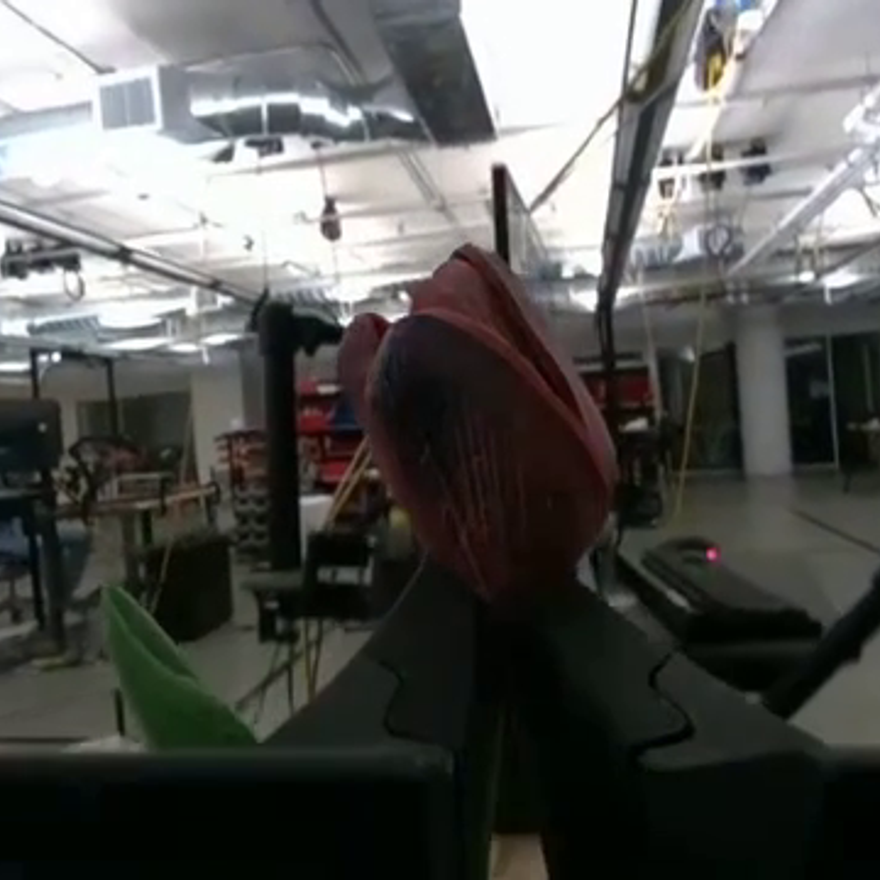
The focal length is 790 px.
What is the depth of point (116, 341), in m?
4.32
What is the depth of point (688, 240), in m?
4.23
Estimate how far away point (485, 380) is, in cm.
8.9
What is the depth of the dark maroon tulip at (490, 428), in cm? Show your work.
True span ≈ 2.5 cm
Edge pixels: (389, 490), (575, 377)
Span in pixels = √((575 - 389)² + (490 - 377)²) = 218 px
Distance = focal length · true span / span in pixels = 790 · 2.5 / 218 = 9.1 cm
